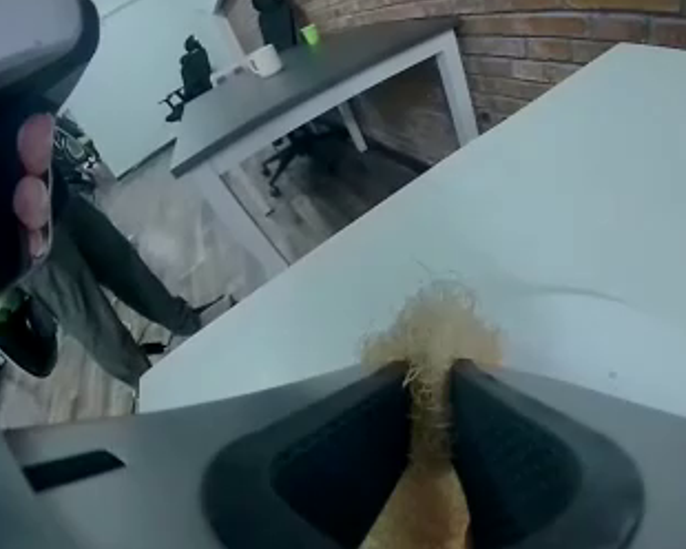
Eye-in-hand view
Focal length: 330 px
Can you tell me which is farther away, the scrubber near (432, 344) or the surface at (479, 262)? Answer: the surface at (479, 262)
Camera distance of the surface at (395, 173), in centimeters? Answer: roughly 169.8 cm
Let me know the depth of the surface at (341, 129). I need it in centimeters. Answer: roughly 212.2 cm
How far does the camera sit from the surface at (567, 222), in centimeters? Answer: roughly 15.7 cm
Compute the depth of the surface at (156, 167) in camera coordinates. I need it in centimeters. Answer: roughly 423.6 cm
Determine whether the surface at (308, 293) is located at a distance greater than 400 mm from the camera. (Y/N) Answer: N
